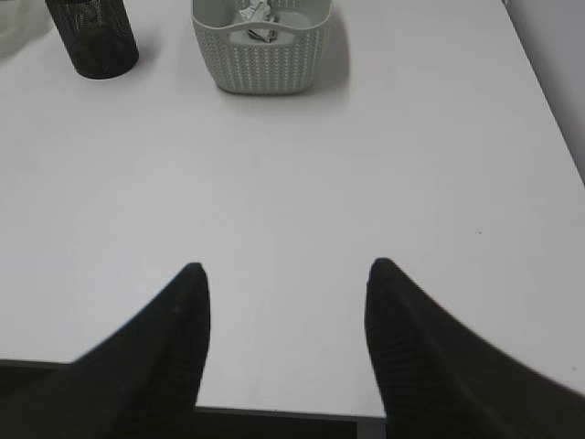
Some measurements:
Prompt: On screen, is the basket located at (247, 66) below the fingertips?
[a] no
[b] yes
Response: a

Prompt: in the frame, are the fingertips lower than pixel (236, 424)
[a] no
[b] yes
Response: a

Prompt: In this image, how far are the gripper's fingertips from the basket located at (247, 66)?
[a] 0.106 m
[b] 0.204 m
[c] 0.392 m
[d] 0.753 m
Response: c

